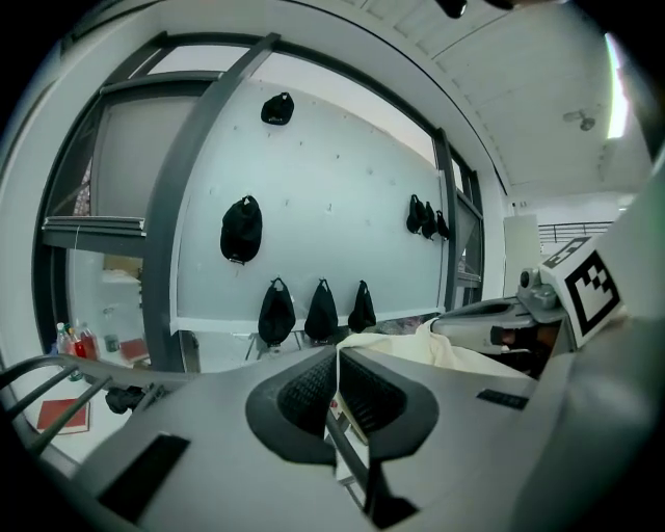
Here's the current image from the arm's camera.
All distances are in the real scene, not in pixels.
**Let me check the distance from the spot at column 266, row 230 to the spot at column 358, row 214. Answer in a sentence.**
It's about 44.2 cm.

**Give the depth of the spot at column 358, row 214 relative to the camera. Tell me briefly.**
Roughly 75.2 cm from the viewpoint.

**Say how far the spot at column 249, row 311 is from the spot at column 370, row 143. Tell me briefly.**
About 108.7 cm.

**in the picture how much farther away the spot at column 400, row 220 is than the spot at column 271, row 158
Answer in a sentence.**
The spot at column 400, row 220 is 32.6 cm farther back.

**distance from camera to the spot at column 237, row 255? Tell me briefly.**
Roughly 50.4 cm from the viewpoint.

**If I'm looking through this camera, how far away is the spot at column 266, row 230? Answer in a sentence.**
The spot at column 266, row 230 sits about 57.1 cm away.

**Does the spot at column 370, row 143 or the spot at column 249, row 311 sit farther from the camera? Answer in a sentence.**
The farther one is the spot at column 370, row 143.

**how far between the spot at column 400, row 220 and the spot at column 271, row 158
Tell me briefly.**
approx 76.2 cm

